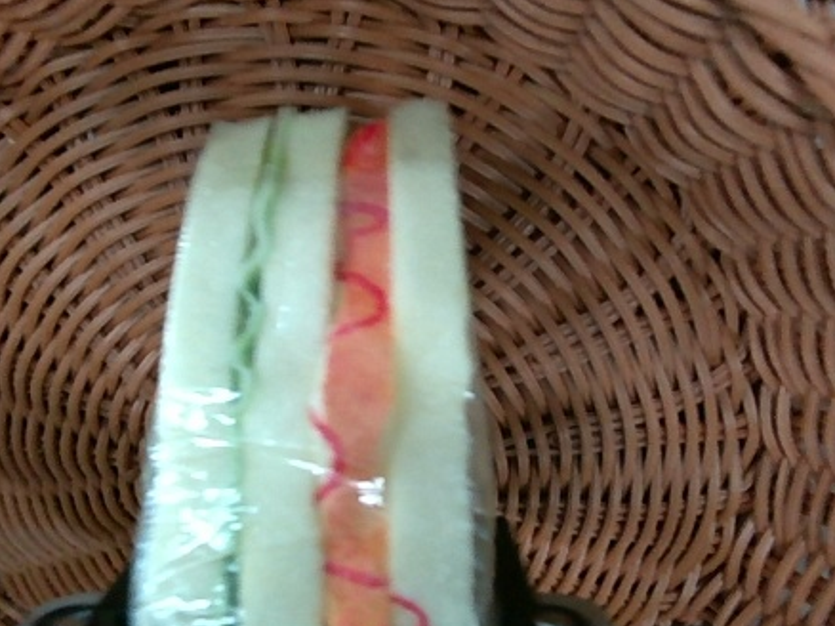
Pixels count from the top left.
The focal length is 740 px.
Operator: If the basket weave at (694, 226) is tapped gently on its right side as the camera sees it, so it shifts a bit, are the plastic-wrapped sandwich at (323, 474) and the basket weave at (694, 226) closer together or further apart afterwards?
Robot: closer together
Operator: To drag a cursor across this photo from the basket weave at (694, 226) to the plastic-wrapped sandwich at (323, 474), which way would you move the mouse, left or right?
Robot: left
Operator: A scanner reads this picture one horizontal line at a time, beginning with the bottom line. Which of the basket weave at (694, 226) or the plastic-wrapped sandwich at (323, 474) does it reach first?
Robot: the plastic-wrapped sandwich
